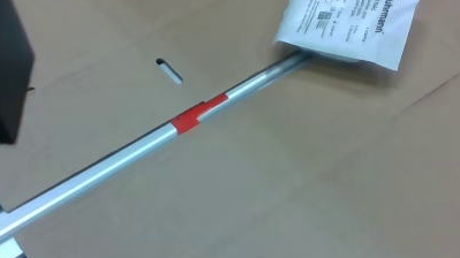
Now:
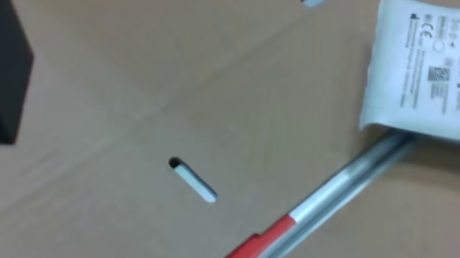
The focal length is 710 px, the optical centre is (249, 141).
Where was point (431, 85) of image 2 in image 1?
[318, 21]
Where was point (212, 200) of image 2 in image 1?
[180, 83]
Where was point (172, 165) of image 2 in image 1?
[158, 63]
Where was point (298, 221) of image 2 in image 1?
[230, 98]
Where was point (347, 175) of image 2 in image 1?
[265, 75]
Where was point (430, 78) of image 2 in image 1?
[319, 18]
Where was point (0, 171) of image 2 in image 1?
[54, 58]
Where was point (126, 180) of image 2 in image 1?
[129, 68]
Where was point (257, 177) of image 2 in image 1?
[209, 72]
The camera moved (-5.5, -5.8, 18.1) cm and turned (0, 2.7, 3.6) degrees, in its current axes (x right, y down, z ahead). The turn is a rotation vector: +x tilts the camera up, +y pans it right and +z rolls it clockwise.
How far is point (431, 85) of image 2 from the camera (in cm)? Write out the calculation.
In image 1: (318, 21)
Lens distortion: small
Without the rotation = (318, 21) rotated by (0, -2.7, -3.6) degrees = (277, 18)
Parallax in x = 277 - 431 = -154 px
Pixels from centre = 277 - 249 = 28 px
Depth = (focal length · move right - pixels from centre · move ahead) / parallax = (710 · (-5.5) - 28 · 18.1) / (-154) = (-3905 - 506.8) / (-154) = -4411.8 / (-154) = 28.6 cm
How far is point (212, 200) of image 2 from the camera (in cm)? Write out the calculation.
In image 1: (180, 83)
Lens distortion: small
Without the rotation = (180, 83) rotated by (0, -2.7, -3.6) degrees = (143, 88)
Parallax in y = 88 - 200 = -112 px
Pixels from centre = 88 - 141 = -53 px
Depth = (focal length · move down - pixels from centre · move ahead) / parallax = (710 · (-5.8) - (-53) · 18.1) / (-112) = (-4118 - (-959.3)) / (-112) = -3158.7 / (-112) = 28.2 cm
